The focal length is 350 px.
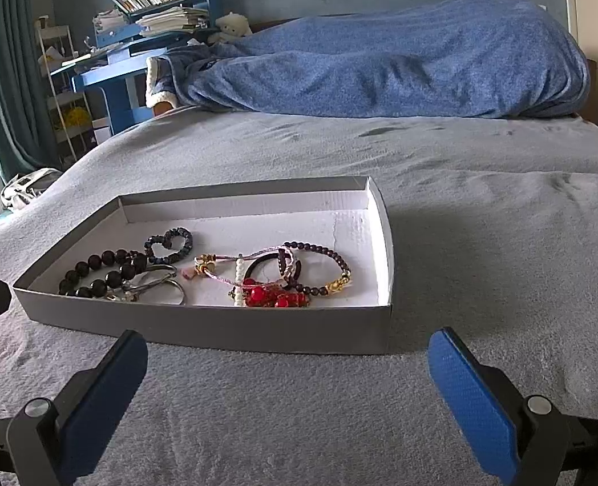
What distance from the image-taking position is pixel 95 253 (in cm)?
33.0

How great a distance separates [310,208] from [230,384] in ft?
0.694

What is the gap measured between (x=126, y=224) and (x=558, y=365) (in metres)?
0.439

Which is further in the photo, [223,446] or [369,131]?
[369,131]

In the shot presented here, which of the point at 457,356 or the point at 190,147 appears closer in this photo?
the point at 457,356

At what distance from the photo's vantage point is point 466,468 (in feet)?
0.398

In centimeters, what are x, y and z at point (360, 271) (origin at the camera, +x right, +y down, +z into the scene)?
(4.6, 2.1, 26.2)

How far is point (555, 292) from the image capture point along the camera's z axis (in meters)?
0.210

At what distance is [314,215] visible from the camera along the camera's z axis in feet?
1.141

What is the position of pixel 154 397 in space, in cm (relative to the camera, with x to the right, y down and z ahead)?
(-8.1, 8.9, 17.4)

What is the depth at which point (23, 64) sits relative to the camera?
1374 mm

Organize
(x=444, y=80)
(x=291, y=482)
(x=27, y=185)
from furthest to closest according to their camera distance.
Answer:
(x=27, y=185), (x=444, y=80), (x=291, y=482)

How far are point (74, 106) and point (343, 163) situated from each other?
2.087 m

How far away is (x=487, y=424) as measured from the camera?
6.8 cm

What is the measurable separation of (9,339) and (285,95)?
3.075 ft

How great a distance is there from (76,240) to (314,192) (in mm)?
251

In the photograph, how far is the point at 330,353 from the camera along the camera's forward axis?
0.195m

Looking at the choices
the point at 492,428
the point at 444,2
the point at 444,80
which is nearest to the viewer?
the point at 492,428

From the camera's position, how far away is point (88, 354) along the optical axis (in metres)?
0.205

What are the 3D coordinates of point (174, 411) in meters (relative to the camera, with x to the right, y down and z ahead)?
(-0.066, 0.092, 0.167)

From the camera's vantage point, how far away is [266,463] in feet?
0.456

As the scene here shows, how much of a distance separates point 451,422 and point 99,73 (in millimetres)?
1890
